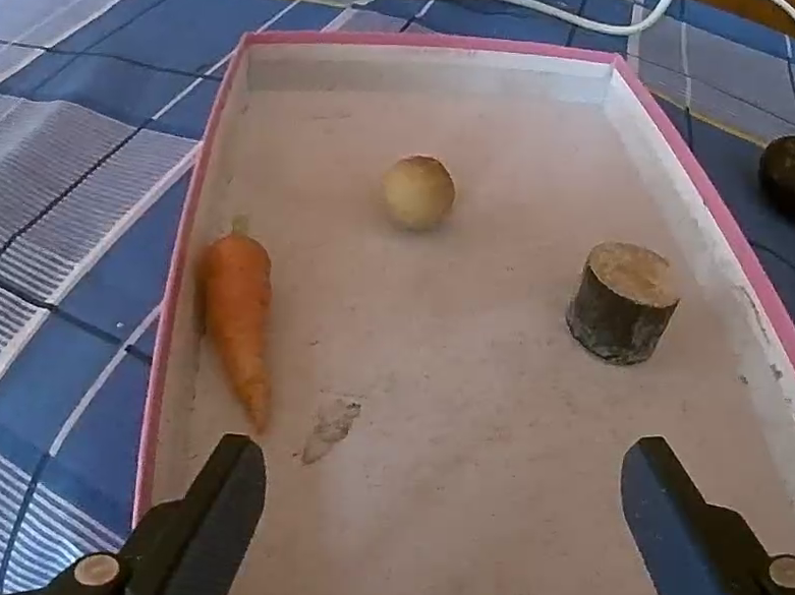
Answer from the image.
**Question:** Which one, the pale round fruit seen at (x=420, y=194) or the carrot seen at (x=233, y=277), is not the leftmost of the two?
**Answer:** the pale round fruit

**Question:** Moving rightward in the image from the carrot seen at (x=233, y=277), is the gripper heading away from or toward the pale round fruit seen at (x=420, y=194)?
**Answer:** toward

